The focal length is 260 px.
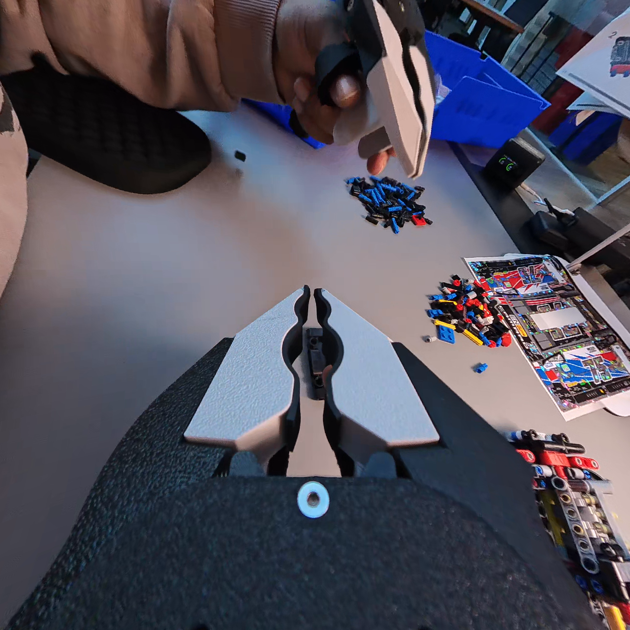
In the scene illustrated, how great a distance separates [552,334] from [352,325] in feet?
1.119

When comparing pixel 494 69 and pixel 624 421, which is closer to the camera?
pixel 624 421

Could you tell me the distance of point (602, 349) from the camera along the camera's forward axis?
316 mm

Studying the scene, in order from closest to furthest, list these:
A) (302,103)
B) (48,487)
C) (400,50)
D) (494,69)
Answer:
(48,487), (400,50), (302,103), (494,69)

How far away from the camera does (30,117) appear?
0.220 metres

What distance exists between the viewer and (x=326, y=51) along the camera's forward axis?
0.180 m

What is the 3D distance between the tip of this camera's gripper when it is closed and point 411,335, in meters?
0.140

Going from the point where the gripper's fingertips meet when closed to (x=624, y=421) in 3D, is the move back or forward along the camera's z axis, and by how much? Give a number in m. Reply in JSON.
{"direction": "forward", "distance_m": 0.130}

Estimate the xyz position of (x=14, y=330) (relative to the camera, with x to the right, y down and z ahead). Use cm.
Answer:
(-18.1, 0.9, 15.9)

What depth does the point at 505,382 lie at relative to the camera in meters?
0.259

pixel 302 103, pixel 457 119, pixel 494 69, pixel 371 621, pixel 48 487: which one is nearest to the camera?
pixel 371 621

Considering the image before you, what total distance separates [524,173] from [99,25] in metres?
0.637

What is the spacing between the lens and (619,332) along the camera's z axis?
36.5 cm

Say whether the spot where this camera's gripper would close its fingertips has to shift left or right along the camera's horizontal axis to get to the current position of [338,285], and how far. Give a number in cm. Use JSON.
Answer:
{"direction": "right", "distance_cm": 2.3}

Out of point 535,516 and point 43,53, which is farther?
point 43,53

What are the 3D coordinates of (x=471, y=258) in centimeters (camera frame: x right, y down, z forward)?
(20.5, -7.5, 34.8)

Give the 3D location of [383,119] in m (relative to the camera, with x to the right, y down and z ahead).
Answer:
(0.042, -0.120, 0.162)

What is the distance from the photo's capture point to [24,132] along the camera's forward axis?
21.8 cm

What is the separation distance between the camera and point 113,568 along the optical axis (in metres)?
0.041

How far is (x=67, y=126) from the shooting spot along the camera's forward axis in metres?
0.227

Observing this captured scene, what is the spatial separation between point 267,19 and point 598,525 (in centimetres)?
42.9

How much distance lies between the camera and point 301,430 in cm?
18.0

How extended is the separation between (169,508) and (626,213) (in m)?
4.660

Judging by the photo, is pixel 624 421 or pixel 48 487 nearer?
pixel 48 487

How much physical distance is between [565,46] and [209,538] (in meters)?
5.998

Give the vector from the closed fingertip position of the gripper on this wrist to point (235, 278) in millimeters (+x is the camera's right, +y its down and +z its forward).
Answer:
(-68, -17, 73)
